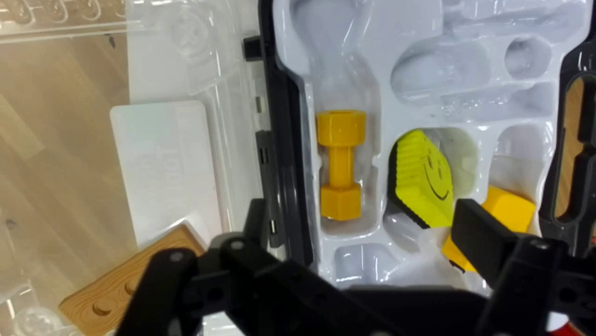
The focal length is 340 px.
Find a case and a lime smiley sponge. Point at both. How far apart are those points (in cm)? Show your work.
Case: at (418, 28), depth ≈ 20.5 cm
Lime smiley sponge: at (424, 179), depth ≈ 21.2 cm
Gap across the image ≈ 9.1 cm
Depth gap = 21.2 - 20.5 = 0.7 cm
Distance = sqrt(gap across the image^2 + depth gap^2) = sqrt(9.1^2 + 0.7^2) = 9.1 cm
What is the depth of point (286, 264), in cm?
9.7
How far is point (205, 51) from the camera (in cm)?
23.0
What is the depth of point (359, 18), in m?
0.20
